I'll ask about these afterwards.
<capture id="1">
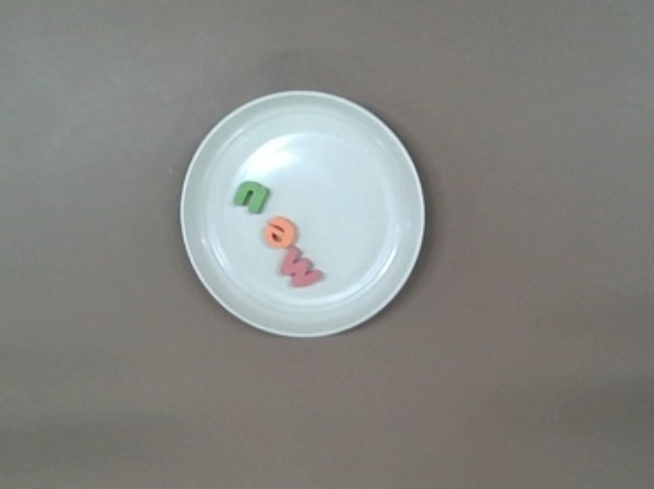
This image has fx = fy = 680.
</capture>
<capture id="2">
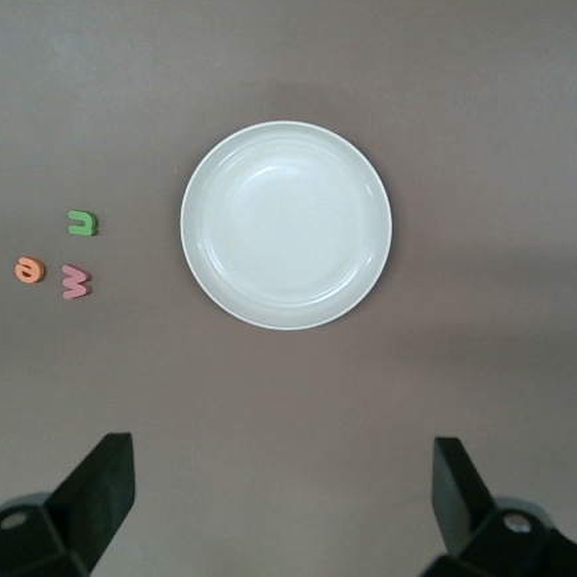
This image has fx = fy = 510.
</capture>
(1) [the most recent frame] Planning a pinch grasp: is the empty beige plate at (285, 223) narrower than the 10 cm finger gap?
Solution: no
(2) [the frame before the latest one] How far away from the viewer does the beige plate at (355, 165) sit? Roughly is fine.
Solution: about 55 cm
